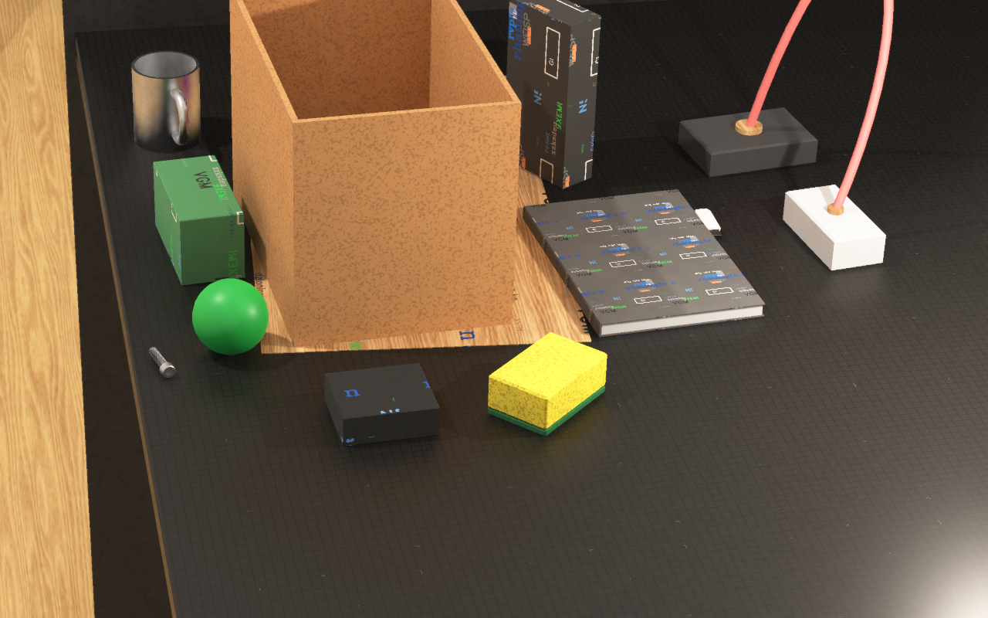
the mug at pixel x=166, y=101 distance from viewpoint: 2.6 m
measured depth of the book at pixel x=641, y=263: 2.4 m
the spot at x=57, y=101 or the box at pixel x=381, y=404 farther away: the spot at x=57, y=101
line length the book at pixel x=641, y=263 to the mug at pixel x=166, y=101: 0.5 m
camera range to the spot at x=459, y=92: 2.4 m
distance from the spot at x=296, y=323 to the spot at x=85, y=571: 1.2 m
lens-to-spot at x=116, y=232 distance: 2.5 m
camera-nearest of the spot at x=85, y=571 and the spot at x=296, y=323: the spot at x=296, y=323
